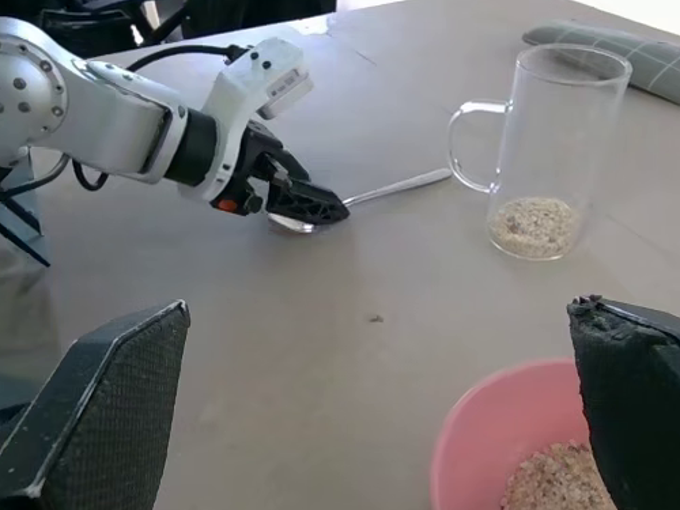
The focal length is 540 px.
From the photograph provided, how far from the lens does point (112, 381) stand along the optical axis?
2.64 inches

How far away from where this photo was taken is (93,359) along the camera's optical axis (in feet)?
0.226

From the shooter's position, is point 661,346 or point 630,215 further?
point 630,215

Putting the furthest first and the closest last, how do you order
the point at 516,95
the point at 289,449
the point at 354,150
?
1. the point at 354,150
2. the point at 516,95
3. the point at 289,449

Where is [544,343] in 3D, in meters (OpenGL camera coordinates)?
(0.121, -0.052, -0.317)

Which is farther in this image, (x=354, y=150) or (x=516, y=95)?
(x=354, y=150)

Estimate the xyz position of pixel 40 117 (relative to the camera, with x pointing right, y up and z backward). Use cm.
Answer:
(-15.7, 7.2, -27.8)

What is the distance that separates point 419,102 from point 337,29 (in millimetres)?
273

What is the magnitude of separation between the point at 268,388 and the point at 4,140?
0.194 metres

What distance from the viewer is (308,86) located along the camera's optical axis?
360 mm

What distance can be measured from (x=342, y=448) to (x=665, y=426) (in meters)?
0.214

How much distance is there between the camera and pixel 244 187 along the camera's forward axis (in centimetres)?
36.3

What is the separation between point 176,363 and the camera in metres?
0.093

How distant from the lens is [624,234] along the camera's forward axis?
39.4 centimetres

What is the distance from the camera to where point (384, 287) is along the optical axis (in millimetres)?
356

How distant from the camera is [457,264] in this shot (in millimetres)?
372

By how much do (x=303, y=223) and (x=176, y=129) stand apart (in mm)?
115

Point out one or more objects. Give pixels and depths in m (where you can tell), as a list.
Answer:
- glass mug [551, 144]
- little oatmeal [532, 225]: 0.371 m
